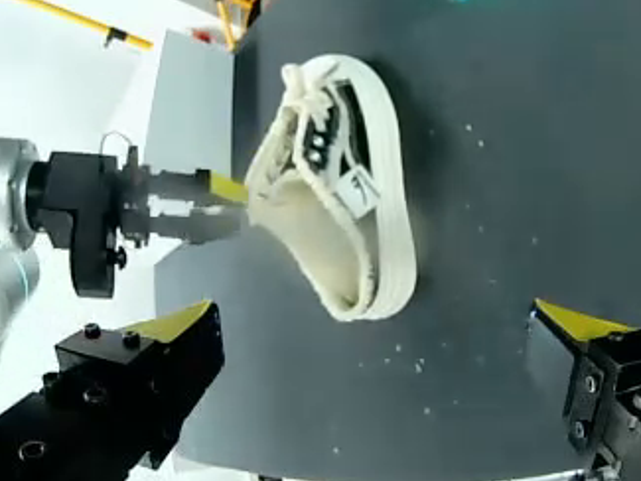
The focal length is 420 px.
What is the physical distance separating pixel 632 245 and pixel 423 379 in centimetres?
18.6

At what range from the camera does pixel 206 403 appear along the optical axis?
1.982 ft

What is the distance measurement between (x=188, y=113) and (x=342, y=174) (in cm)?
36.1

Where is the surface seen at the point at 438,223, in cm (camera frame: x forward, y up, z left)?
(31.7, 1.2, -9.2)

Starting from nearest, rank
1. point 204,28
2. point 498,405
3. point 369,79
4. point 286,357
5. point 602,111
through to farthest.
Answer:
1. point 602,111
2. point 498,405
3. point 369,79
4. point 286,357
5. point 204,28

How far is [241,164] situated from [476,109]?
0.375 m

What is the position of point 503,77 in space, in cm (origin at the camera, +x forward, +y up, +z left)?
(28.0, 12.3, -14.0)

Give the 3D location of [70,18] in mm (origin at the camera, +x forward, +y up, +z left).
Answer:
(1236, 783, 1013)

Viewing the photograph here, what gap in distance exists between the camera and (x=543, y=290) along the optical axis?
246 mm

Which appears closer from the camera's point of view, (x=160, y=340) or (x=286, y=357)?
(x=160, y=340)

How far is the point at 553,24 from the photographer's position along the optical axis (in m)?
0.246

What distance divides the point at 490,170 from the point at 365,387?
216mm

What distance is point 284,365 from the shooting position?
454mm

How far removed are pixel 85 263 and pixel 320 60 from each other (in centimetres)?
28.3

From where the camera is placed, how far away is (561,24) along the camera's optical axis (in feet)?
0.791

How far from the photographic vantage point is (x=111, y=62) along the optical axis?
1.729 metres

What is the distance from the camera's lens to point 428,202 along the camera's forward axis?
1.073ft

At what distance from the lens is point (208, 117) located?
0.610 metres

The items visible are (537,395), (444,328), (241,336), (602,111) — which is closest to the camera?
(602,111)

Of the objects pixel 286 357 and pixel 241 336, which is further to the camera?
pixel 241 336

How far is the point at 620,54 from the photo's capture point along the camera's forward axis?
0.205 metres

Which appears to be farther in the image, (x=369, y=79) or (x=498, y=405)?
(x=369, y=79)

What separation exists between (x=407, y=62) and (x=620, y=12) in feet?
0.672
